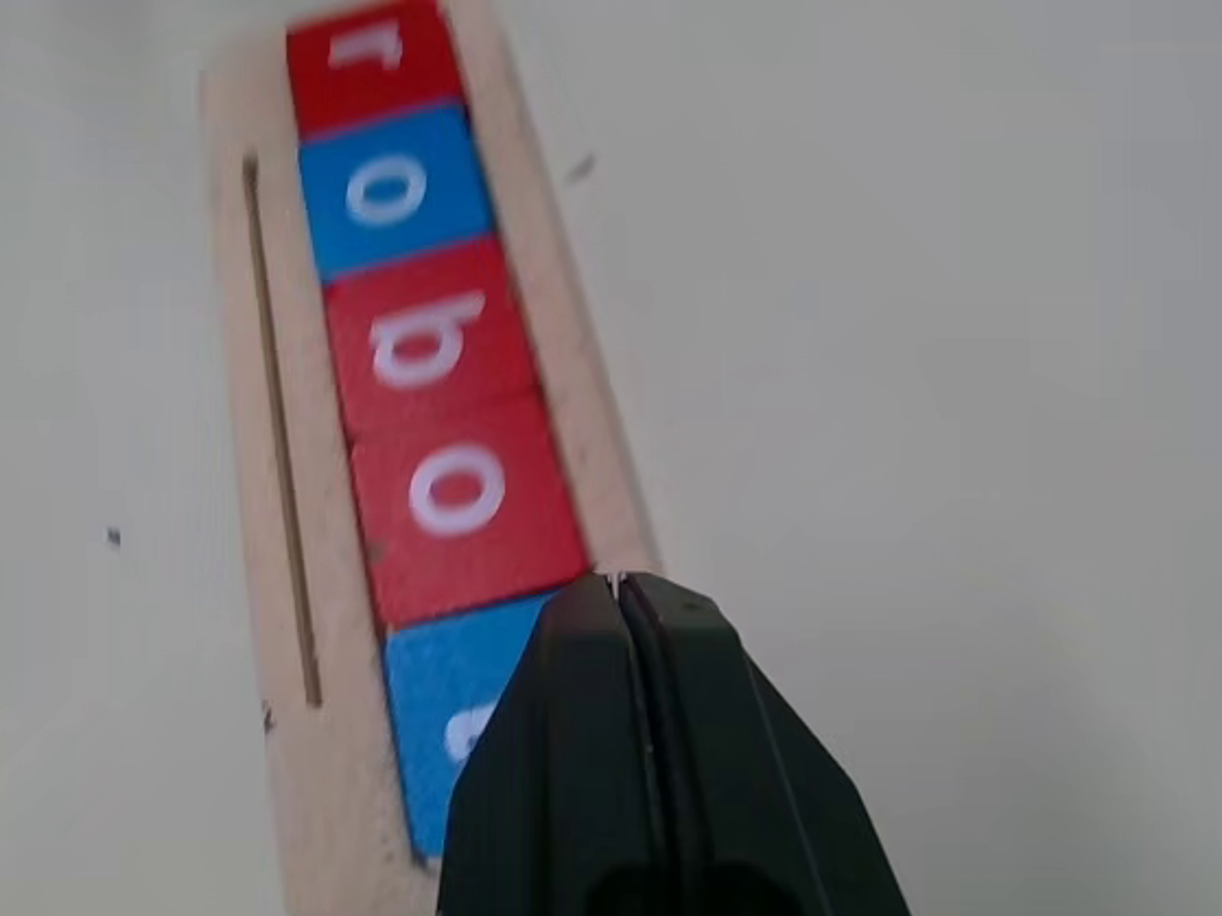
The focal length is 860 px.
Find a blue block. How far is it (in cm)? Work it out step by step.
Location: (392, 186)
Opposite edges: (308, 215), (477, 162)
Span in pixels = sqrt((477 - 308)^2 + (215 - 162)^2) = 177 px
Actual span ≈ 3.0 cm
Distance from the camera = focal length * actual span / span in pixels = 860 * 3.0 / 177 = 14.6 cm
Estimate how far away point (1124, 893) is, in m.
0.111
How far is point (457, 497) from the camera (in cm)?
12.6
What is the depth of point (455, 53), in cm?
15.6
